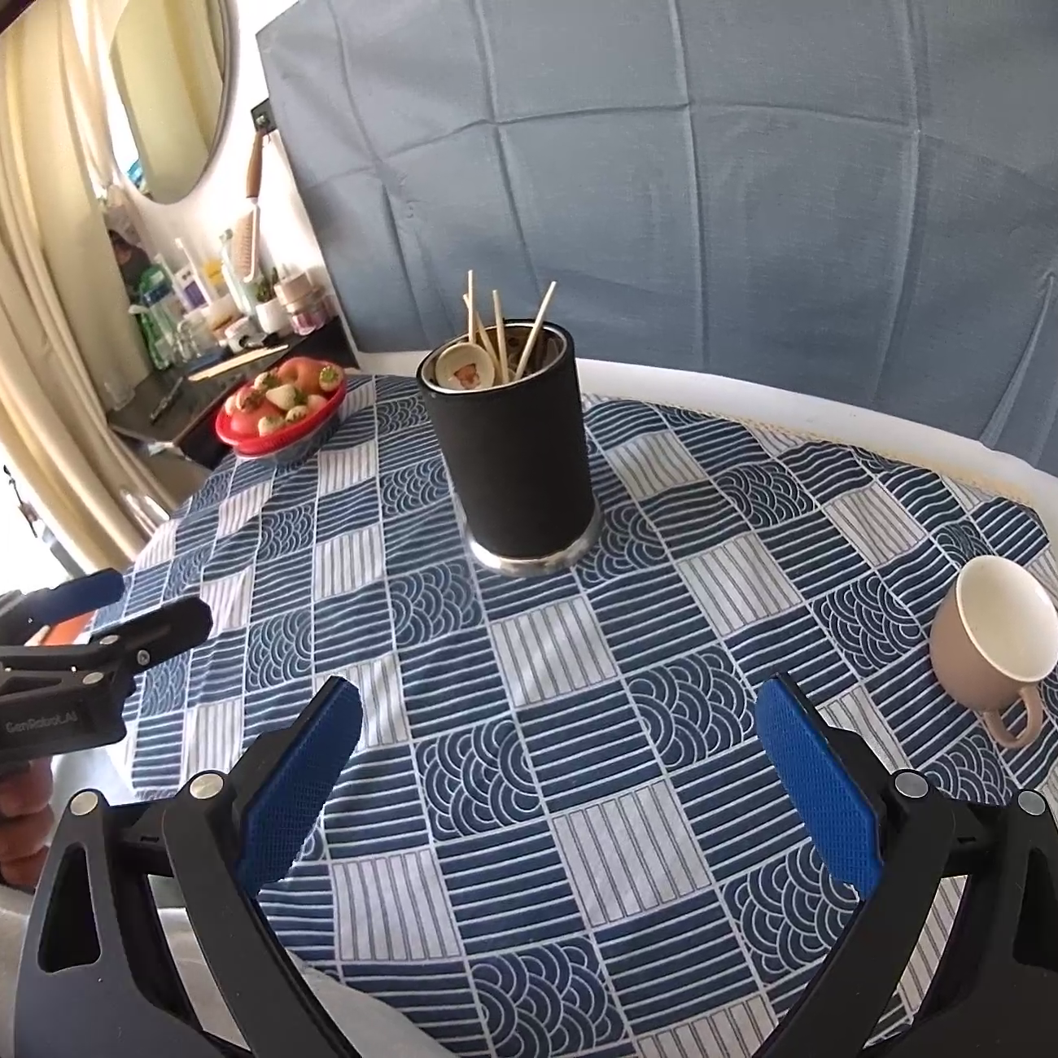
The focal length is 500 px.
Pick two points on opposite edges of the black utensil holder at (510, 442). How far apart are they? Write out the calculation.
True size ≈ 9.7 cm
Edges: (446, 463), (585, 442)
Size in the image = √((585 - 446)² + (463 - 442)²) = 141 px
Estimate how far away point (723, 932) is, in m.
0.200
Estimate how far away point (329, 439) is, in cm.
56.4
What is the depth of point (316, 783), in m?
0.087
